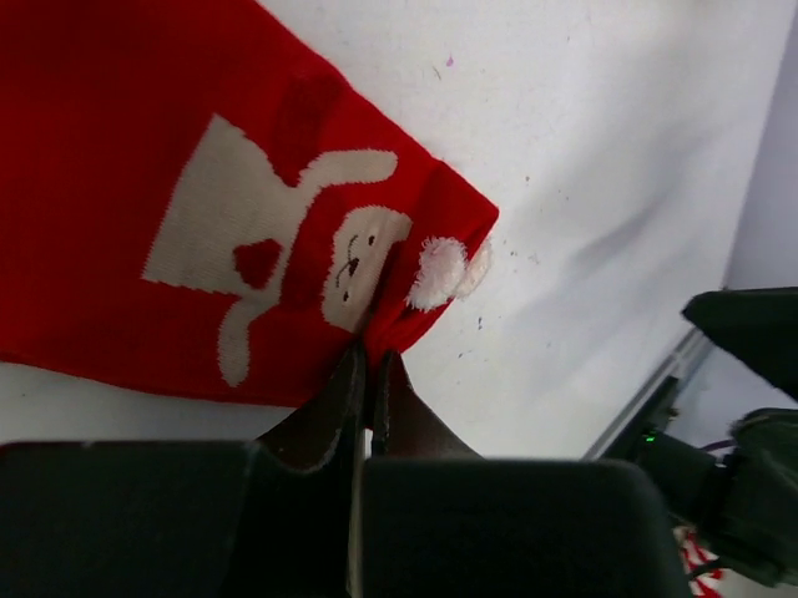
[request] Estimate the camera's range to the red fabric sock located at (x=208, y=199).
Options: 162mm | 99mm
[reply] 99mm
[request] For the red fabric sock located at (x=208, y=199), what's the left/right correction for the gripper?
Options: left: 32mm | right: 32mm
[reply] left: 32mm
